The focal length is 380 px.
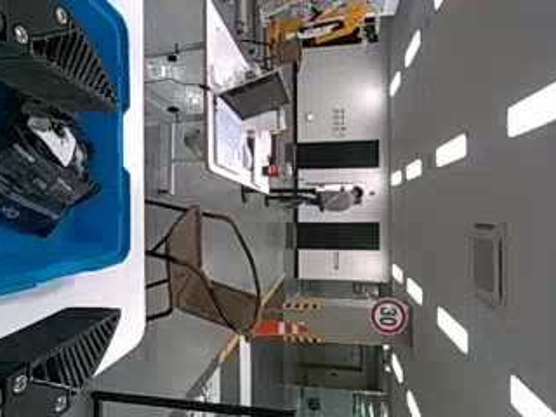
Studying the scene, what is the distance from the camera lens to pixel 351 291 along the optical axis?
9626 millimetres

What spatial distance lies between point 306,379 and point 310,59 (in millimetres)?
7769

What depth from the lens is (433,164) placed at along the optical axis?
617.8 centimetres

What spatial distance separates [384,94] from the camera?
8.552 m

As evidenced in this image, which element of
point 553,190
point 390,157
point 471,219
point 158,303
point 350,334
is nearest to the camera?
point 158,303

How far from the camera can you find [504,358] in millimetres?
3776

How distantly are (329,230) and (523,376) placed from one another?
20.100 ft

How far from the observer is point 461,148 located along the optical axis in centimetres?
490.3

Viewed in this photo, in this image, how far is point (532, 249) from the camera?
327.5 centimetres

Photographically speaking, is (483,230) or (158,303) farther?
(483,230)

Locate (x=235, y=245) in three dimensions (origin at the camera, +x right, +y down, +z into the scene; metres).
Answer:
(-0.535, 0.464, 4.661)

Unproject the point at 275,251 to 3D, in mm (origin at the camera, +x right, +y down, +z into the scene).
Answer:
(-68, 869, 7724)

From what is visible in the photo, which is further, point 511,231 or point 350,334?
point 350,334

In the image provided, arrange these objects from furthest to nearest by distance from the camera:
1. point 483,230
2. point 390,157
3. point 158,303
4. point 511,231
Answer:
1. point 390,157
2. point 483,230
3. point 511,231
4. point 158,303

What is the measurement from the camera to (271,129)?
68.35 inches

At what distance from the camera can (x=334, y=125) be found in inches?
347.34

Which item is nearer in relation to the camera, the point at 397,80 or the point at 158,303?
the point at 158,303

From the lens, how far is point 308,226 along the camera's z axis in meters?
9.459

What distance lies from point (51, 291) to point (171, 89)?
2.555 m

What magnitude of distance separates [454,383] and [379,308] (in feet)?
5.200

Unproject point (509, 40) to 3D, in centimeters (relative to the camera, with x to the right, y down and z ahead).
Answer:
(217.5, -158.0, 365.9)

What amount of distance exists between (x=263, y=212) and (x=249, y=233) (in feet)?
3.597

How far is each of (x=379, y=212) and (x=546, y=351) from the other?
6.169 metres
